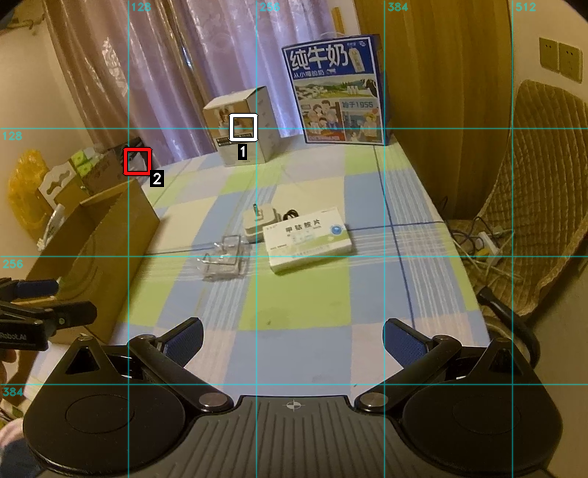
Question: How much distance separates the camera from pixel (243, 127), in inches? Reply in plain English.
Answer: From the lens, pixel (243, 127) is about 24 inches away.

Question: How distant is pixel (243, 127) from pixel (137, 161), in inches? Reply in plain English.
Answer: Going straight from pixel (137, 161) to pixel (243, 127) covers 50 inches.

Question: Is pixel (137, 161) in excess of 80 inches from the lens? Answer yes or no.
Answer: No.

